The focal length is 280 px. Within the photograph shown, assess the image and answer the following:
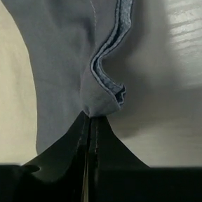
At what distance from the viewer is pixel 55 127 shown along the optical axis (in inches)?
7.59

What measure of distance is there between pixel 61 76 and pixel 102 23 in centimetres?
4.8

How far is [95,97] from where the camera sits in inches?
5.46

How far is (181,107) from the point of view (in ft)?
0.503

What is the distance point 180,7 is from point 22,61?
116 millimetres

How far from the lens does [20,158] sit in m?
0.238

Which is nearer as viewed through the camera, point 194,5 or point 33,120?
point 194,5

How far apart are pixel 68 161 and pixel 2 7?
153mm

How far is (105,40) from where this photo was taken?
0.144 m

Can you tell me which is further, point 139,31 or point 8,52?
point 8,52

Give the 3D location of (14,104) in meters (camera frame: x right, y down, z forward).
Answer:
(-0.068, 0.002, 0.219)

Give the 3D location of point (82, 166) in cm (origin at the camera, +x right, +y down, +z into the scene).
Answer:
(-0.5, 1.8, 7.8)

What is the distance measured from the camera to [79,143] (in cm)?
9.8

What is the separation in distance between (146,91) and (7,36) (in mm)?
111

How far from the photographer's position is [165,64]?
0.496ft

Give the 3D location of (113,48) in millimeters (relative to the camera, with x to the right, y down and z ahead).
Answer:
(6, -28, 145)

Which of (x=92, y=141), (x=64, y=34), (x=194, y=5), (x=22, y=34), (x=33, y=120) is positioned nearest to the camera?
(x=92, y=141)

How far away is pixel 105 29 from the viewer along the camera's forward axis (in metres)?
0.143

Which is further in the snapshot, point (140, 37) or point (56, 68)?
point (56, 68)

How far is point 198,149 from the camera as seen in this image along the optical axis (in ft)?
0.508

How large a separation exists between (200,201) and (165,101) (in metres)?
0.127

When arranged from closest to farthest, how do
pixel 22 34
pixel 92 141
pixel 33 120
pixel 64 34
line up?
1. pixel 92 141
2. pixel 64 34
3. pixel 22 34
4. pixel 33 120

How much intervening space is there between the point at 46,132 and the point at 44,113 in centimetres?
1.4
